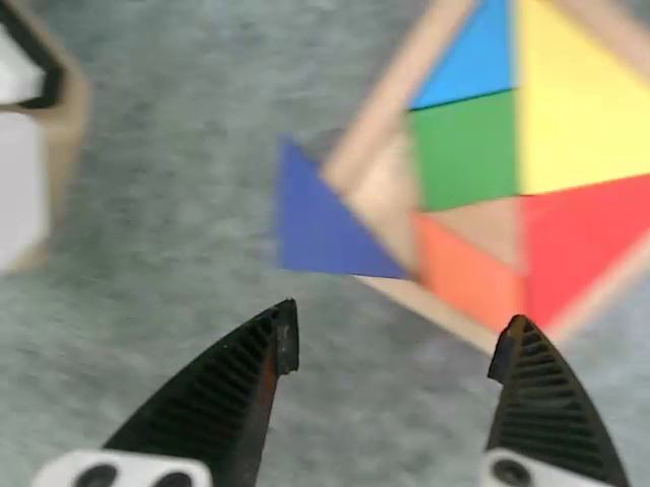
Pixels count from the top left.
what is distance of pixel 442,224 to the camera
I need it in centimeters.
16.8 centimeters
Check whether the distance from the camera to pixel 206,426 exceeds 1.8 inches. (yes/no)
yes
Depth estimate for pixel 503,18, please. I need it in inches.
5.5 inches
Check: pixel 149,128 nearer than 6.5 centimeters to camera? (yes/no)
no
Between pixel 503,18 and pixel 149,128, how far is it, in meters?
0.120 meters
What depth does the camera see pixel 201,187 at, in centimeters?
17.0 centimeters
